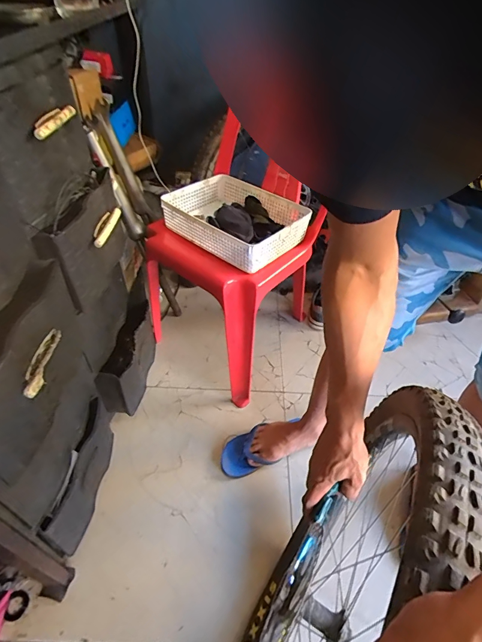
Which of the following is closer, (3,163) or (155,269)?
(3,163)

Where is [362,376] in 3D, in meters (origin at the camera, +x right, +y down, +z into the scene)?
(0.157, 0.072, 0.472)

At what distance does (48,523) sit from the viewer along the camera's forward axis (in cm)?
69.2

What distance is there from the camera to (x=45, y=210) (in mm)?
645

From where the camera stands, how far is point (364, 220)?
0.333 m

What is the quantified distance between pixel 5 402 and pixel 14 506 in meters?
0.246

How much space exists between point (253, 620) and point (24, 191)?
35.30 inches

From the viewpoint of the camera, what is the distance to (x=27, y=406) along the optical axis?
51.9 centimetres

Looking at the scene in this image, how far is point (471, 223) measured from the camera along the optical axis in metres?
0.494

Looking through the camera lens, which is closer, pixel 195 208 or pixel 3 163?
pixel 3 163

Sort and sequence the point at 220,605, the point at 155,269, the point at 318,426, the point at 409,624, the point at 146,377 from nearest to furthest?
1. the point at 409,624
2. the point at 220,605
3. the point at 318,426
4. the point at 155,269
5. the point at 146,377

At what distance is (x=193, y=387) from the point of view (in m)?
1.146

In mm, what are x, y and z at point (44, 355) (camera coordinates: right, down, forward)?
(-287, 50, 537)

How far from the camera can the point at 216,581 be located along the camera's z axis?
2.583 feet

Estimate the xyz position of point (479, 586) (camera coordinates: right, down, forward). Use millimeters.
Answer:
(139, 155, 214)

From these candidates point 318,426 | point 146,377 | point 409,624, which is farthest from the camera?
point 146,377

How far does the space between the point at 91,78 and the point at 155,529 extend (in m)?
1.103

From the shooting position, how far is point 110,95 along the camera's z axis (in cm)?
109.9

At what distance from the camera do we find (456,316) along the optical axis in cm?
122.9

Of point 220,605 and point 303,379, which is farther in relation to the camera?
point 303,379

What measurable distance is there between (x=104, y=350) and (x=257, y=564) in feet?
2.008

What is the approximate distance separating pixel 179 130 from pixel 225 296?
0.864 m

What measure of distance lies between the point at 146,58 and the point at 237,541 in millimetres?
1395
